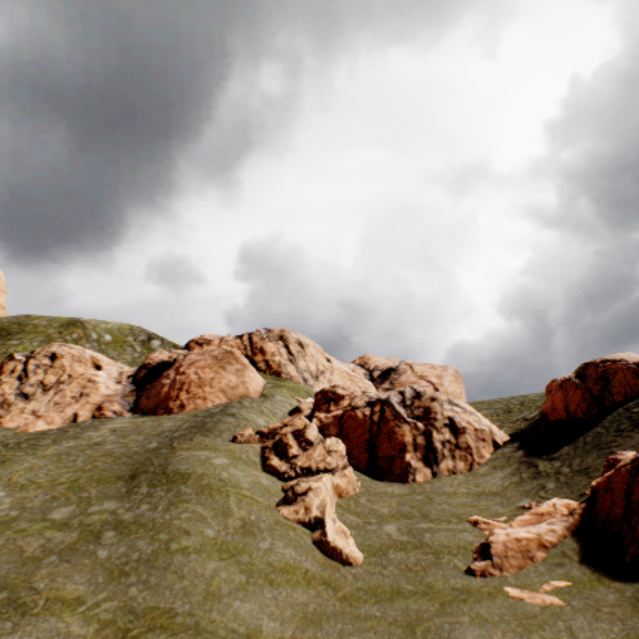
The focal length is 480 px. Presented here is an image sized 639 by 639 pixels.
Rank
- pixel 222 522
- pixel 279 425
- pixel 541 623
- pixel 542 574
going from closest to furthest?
pixel 541 623 → pixel 542 574 → pixel 222 522 → pixel 279 425

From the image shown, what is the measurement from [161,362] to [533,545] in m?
31.5

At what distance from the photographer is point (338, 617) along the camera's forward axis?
13.0m

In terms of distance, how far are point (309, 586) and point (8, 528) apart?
1125cm

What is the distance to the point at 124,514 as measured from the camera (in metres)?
17.7

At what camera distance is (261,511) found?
723 inches

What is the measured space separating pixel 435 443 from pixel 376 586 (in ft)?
43.2

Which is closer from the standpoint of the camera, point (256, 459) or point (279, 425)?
point (256, 459)

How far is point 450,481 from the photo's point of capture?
81.7ft

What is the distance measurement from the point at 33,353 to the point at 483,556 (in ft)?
135

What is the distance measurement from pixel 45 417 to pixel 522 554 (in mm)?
31303

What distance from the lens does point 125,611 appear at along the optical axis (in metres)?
13.0

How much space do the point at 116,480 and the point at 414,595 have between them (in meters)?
13.6

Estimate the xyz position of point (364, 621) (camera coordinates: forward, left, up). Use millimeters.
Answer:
(12700, -1282, -8714)

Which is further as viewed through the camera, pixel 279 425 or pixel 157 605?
pixel 279 425

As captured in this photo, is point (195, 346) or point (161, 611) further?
point (195, 346)

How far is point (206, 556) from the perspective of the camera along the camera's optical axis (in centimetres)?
1536

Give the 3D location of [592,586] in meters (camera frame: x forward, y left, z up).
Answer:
(12.66, -8.04, -7.91)

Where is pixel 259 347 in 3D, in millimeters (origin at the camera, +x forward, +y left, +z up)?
(59405, 7127, -3974)

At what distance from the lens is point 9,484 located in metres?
21.3

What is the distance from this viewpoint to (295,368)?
2289 inches

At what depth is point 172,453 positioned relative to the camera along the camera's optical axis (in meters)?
22.7

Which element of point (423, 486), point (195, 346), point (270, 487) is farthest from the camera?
point (195, 346)
